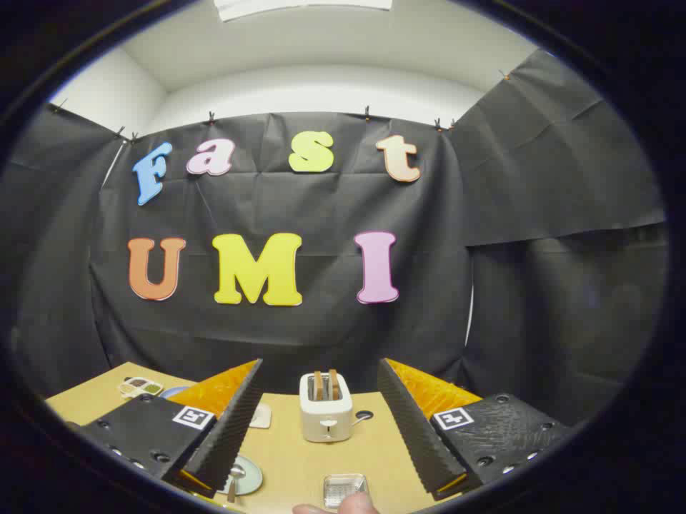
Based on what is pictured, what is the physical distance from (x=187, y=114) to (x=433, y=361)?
2.091 meters

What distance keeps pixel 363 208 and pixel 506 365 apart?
902mm

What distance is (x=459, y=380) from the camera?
2.536ft

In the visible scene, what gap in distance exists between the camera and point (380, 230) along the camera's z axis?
899 millimetres

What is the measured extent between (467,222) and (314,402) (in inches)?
36.65

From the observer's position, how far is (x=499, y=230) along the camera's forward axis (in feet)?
2.275

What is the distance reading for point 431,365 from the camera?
0.826 meters

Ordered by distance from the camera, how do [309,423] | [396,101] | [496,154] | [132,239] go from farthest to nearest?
[396,101]
[132,239]
[496,154]
[309,423]

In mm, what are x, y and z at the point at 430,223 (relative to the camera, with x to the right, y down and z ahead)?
(368, -160, 909)

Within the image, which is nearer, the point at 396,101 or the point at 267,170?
the point at 267,170

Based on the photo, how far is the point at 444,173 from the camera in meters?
0.929

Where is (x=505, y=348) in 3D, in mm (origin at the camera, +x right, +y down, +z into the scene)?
(587, 361, 596)

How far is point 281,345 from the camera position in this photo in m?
0.781

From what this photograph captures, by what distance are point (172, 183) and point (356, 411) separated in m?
1.328

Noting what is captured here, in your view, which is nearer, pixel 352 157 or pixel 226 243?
pixel 226 243

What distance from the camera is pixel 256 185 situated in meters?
0.885

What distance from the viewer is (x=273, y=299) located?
0.816m

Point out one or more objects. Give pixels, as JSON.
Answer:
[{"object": "worktop", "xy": [299, 457]}]
